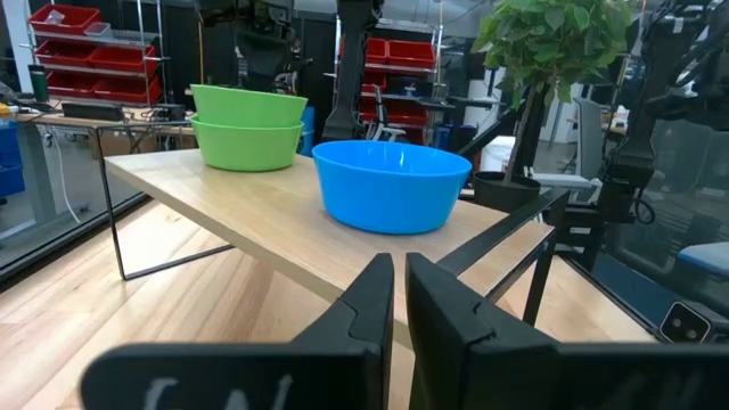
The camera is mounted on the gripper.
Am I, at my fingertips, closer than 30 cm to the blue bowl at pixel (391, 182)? Yes
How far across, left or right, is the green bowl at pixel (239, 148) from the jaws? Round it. 14 cm to the left
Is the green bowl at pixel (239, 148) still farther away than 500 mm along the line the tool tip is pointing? No
